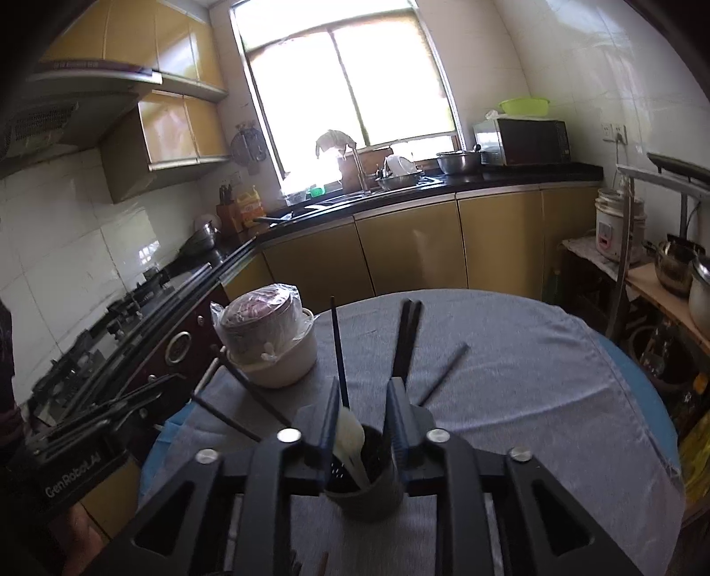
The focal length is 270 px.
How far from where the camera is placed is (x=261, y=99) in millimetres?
1231

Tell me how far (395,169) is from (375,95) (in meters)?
0.629

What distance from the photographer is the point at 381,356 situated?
48.4 cm

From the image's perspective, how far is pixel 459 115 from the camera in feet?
4.001

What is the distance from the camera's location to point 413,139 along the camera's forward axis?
1363 millimetres

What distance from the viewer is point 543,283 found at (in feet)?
3.702

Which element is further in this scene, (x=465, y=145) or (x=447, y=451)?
(x=465, y=145)

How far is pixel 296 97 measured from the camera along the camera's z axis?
124.7cm

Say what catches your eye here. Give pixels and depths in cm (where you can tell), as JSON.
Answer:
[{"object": "dark chopsticks", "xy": [340, 355]}, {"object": "dark utensil holder", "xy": [367, 504], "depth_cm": 20.6}, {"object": "cloth-covered counter", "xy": [533, 399], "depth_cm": 30.8}]

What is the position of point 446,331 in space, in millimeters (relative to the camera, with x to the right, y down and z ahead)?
(163, 35, 494)

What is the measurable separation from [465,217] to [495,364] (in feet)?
2.646

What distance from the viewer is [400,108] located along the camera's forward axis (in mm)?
1276

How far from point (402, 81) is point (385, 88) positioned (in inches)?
4.61

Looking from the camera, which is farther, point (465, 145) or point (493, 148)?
point (465, 145)

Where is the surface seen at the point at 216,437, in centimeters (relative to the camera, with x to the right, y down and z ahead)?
(-25.1, 22.1, 39.6)

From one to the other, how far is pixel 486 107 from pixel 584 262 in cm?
106.4

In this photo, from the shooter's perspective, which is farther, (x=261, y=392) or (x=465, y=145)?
(x=465, y=145)

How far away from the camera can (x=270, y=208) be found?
5.069 feet
